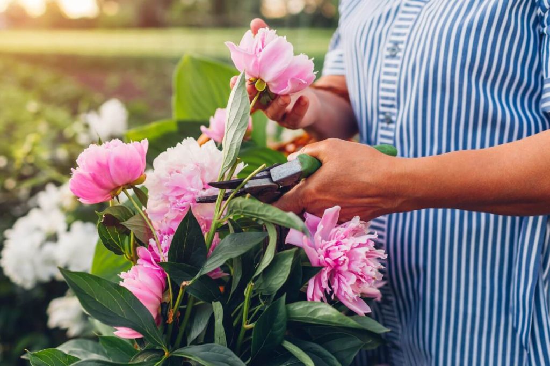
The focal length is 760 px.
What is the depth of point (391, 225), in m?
0.851
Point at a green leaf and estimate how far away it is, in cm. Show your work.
Position in the image: (236, 122)
Edge pixels: (223, 174), (244, 73)
Size in the image = sqrt((244 - 223)**2 + (174 - 73)**2) = 103 px
Real size ~ 9.0 cm
Distance from the camera = focal length * real size / size in the image = 760 * 9.0 / 103 = 66.4 cm
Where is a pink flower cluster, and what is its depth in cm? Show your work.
Position in the image: (341, 260)
Edge pixels: (310, 213), (369, 312)
Size in the image = sqrt((369 - 310)**2 + (312 - 213)**2) = 115 px
Real size ~ 10.1 cm
Distance from the camera = focal length * real size / size in the image = 760 * 10.1 / 115 = 66.7 cm
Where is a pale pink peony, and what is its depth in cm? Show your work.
Position in the image: (182, 190)
Edge pixels: (158, 260), (195, 140)
Size in the image = sqrt((195 - 158)**2 + (260 - 140)**2) = 126 px
Real size ~ 11.2 cm
Distance from the camera = focal length * real size / size in the image = 760 * 11.2 / 126 = 67.6 cm
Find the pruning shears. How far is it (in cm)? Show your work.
Position in the image: (277, 178)
Edge pixels: (198, 201), (392, 146)
Size in the image = sqrt((392 - 198)**2 + (201 - 146)**2) = 202 px
Real size ~ 18.1 cm
Distance from the camera = focal length * real size / size in the image = 760 * 18.1 / 202 = 68.1 cm
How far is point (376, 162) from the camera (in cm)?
68.1
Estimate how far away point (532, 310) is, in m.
0.771
